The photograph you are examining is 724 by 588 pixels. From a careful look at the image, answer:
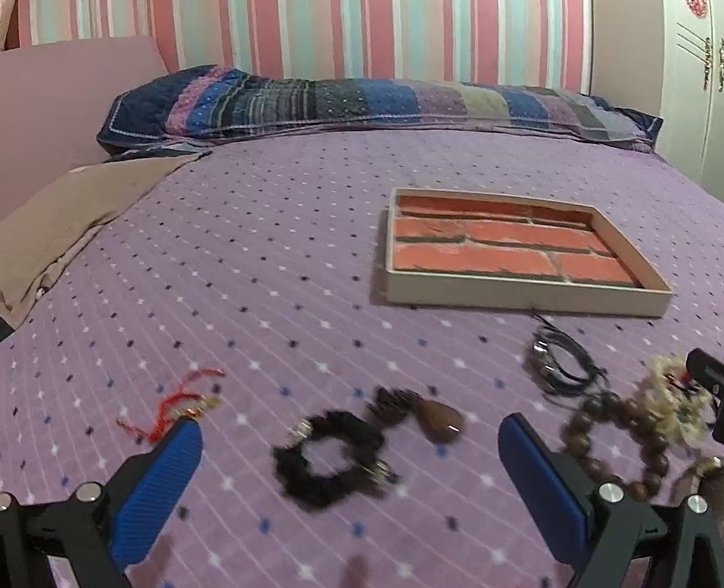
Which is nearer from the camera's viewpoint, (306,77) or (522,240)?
(522,240)

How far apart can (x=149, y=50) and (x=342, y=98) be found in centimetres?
111.9

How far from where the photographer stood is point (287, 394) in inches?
10.04

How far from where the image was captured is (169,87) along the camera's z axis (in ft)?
3.636

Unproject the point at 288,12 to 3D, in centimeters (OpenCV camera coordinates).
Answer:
(-33.2, -135.5, 132.5)

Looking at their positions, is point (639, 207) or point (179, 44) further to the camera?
point (179, 44)

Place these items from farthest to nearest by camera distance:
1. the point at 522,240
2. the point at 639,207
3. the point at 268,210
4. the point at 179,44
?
the point at 179,44
the point at 639,207
the point at 268,210
the point at 522,240

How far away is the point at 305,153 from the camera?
33.37 inches

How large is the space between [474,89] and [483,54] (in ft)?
2.049

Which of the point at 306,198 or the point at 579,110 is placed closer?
the point at 306,198

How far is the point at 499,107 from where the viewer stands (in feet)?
3.546

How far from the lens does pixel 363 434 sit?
21.2cm

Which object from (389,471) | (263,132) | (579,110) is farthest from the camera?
(579,110)

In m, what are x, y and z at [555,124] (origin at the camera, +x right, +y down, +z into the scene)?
(0.718, -0.630, 1.100)

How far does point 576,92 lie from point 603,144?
716 mm

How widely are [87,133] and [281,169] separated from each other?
2.694 ft

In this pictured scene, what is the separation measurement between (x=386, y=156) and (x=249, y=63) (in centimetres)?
121.6

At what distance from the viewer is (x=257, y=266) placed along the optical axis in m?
0.410

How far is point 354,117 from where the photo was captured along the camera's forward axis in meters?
1.059

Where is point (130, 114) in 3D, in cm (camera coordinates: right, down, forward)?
(-82.1, -65.8, 99.2)

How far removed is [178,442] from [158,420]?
6.82 inches

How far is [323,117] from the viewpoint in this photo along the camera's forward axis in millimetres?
1056

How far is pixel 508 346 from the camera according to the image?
0.966 feet
